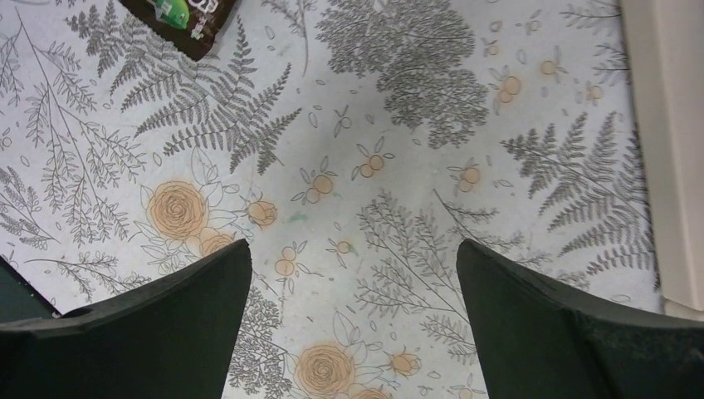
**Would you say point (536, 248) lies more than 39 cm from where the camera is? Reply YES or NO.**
NO

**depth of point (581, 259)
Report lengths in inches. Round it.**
9

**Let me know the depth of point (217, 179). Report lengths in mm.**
233

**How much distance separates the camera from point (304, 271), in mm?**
238

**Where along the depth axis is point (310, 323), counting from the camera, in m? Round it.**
0.24

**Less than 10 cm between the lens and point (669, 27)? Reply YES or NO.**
NO

